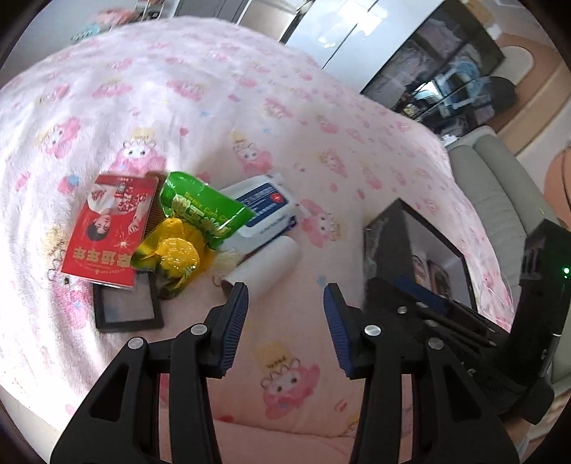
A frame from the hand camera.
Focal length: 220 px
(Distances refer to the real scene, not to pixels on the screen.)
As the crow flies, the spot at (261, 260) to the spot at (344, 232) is 195 mm.
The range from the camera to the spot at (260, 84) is 522 mm.
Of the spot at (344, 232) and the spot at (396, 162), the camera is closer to the spot at (344, 232).
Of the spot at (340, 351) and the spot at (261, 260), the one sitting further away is the spot at (261, 260).
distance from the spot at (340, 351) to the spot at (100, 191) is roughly 280 mm
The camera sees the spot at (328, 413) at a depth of 216 mm.
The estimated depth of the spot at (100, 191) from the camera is 188 mm.
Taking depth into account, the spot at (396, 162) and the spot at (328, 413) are 816 mm apart.
